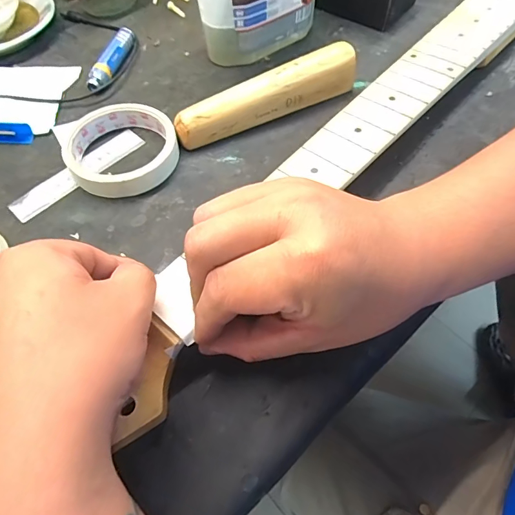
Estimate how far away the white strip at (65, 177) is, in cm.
32.7
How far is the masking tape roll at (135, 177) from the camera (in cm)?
32.7
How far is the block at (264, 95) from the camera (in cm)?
34.3
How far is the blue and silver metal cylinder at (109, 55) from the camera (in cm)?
39.3
